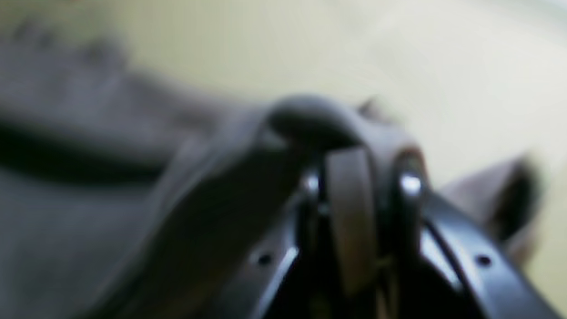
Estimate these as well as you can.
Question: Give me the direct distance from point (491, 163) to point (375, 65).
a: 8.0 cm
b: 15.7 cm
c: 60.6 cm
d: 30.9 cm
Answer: b

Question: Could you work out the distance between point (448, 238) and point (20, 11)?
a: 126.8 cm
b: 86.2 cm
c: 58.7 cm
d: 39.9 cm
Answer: c

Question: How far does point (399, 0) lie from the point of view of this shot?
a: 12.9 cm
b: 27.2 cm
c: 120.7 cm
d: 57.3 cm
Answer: d

